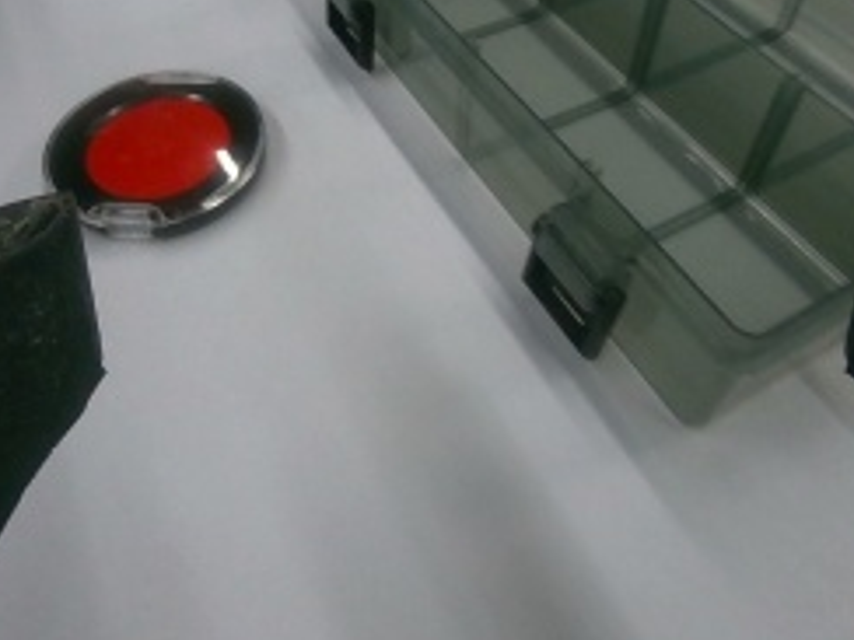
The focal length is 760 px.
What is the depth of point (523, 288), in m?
0.193
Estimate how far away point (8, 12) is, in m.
0.271
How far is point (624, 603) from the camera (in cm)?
14.6
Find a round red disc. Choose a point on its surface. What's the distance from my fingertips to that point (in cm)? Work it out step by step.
Where the fingertips would meet: at (475, 274), depth ≈ 11.2 cm
Round red disc: at (155, 148), depth ≈ 21.5 cm
Ahead = object depth - fingertip depth = 21.5 - 11.2 = 10.3 cm
Right of the fingertips ≈ -8.2 cm
Down from the fingertips ≈ -3.0 cm
Straight-line distance = √(ahead² + right² + down²) = √(10.3² + (-8.2)² + (-3.0)²) = 13.5 cm
